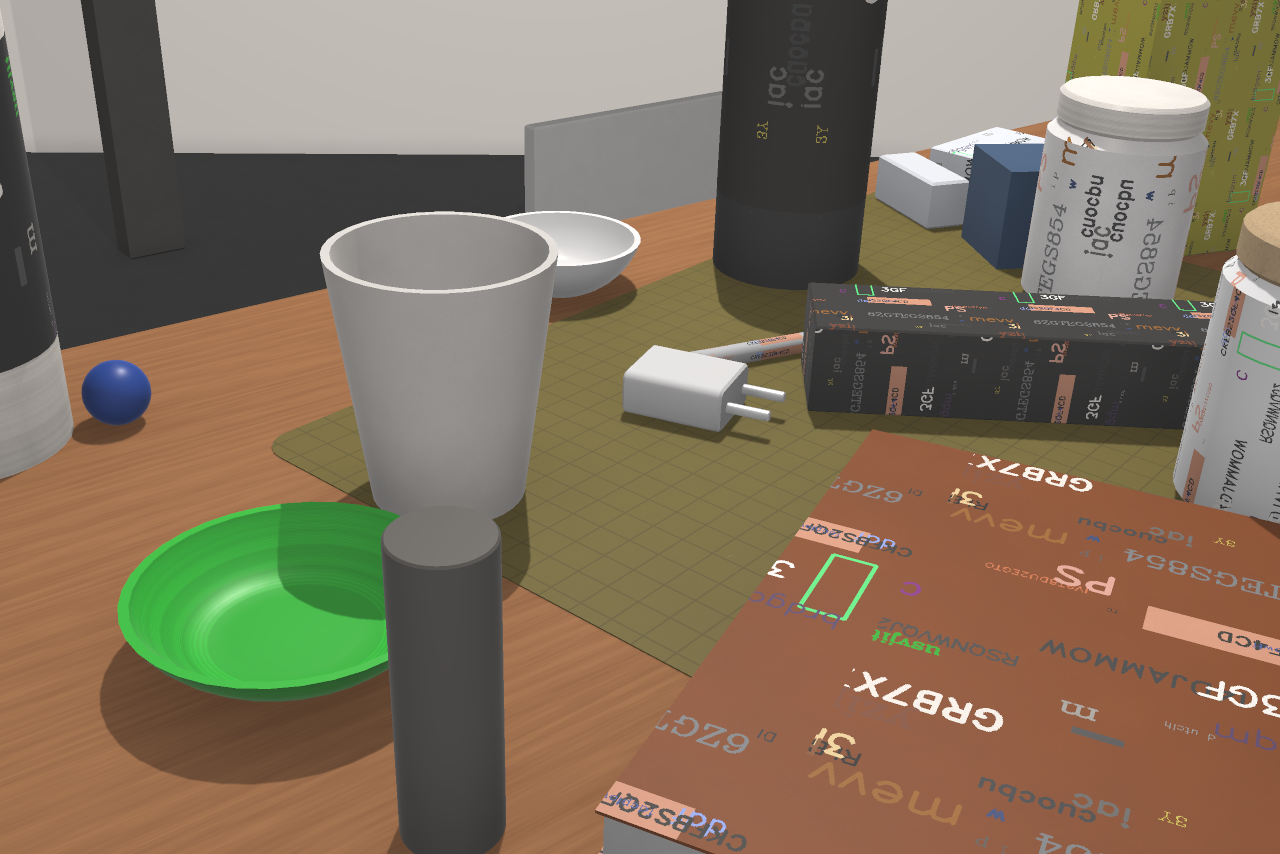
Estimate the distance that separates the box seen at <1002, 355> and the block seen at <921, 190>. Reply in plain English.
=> approx 247 mm
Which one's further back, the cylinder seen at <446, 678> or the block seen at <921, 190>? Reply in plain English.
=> It would be the block.
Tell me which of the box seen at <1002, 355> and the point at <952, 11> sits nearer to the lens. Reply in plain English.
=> The closer one is the box seen at <1002, 355>.
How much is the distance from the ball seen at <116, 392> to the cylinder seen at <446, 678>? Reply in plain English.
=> 270 mm
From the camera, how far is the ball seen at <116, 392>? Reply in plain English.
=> 523 mm.
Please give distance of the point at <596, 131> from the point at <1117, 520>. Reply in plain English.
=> Roughly 2343 mm.
